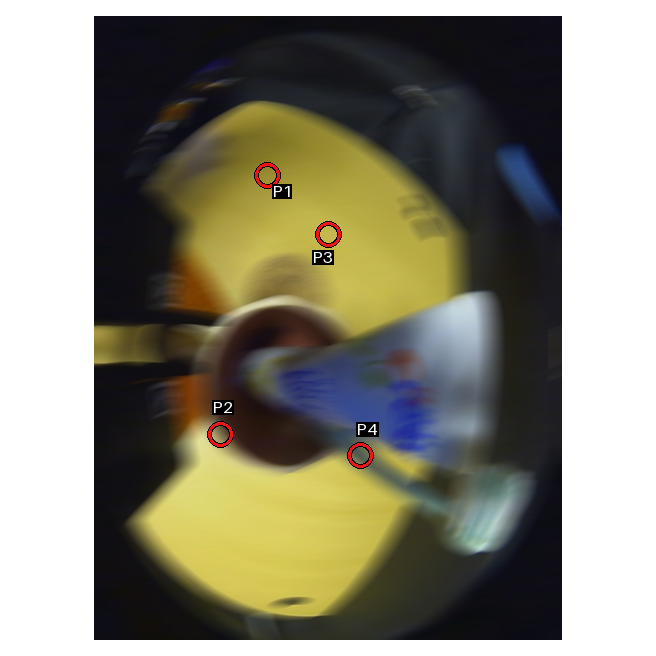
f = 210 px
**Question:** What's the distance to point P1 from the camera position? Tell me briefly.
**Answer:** The scene depth at point P1 is 248 mm.

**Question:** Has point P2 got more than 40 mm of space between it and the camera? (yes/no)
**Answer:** yes

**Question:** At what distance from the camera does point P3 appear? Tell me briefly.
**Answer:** Measured from the camera, point P3 is 272 mm away.

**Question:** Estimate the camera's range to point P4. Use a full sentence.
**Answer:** The estimated depth of point P4 from the camera is 71 mm.

